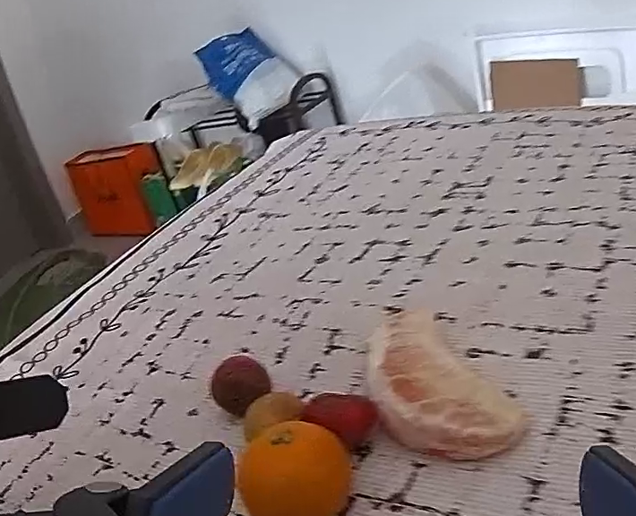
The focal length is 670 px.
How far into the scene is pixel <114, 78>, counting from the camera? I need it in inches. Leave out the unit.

96.4

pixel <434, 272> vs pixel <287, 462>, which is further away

pixel <434, 272>

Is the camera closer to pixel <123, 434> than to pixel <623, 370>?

Nope

